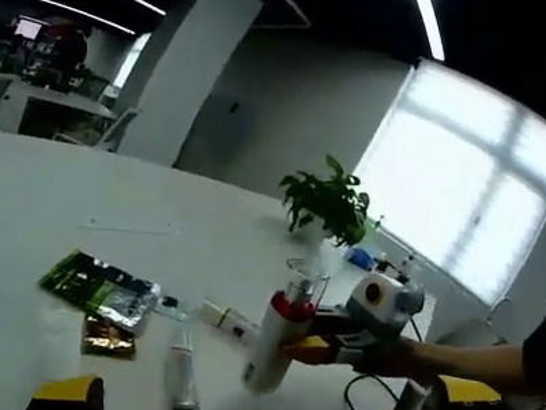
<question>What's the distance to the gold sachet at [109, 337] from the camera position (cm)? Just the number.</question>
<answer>26.7</answer>
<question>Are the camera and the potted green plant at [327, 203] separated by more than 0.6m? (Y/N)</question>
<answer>Y</answer>
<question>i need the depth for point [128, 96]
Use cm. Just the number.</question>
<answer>265.9</answer>
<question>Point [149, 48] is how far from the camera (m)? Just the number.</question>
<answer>2.664</answer>
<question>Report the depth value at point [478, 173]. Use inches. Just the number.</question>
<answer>81.2</answer>
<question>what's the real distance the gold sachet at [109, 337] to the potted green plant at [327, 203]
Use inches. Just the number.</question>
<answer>35.8</answer>
